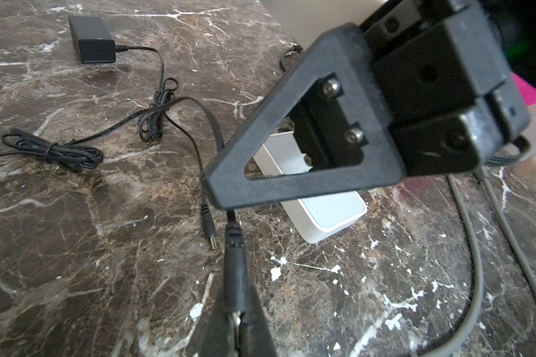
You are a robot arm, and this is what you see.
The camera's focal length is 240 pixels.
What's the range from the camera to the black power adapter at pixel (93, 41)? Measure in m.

0.253 metres

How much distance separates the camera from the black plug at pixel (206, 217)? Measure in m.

0.188 metres

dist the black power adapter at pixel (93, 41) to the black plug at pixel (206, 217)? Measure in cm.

21.3 centimetres

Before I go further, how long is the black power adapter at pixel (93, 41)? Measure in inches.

2.1 inches

